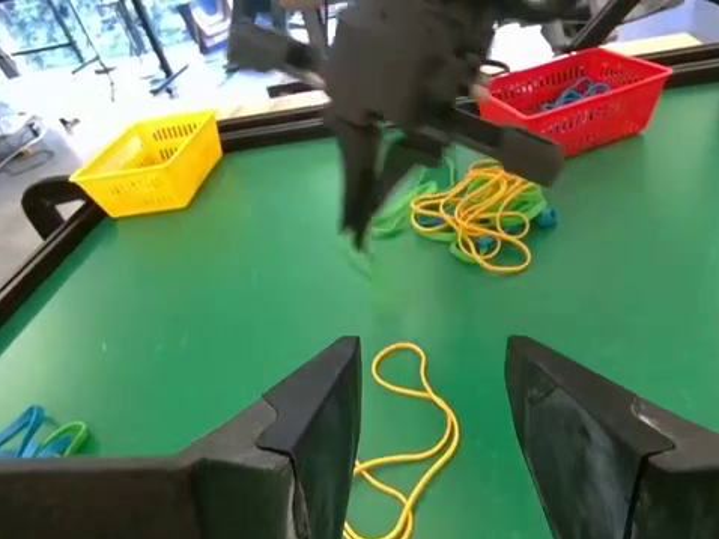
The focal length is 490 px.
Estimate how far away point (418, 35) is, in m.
0.193
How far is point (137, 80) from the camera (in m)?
3.810
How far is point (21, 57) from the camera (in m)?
3.768
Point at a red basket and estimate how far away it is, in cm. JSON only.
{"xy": [605, 118], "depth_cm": 43.6}
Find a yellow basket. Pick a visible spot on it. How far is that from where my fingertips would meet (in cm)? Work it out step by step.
Where the fingertips would meet: pixel (433, 360), depth ~ 11.0 cm
Yellow basket: pixel (145, 175), depth ~ 48.2 cm
Ahead = object depth - fingertip depth = 48.2 - 11.0 = 37.2 cm
Right of the fingertips ~ -25.2 cm
Down from the fingertips ~ -11.9 cm
Straight-line distance = sqrt(ahead**2 + right**2 + down**2) = sqrt(37.2**2 + (-25.2)**2 + (-11.9)**2) = 46.5 cm
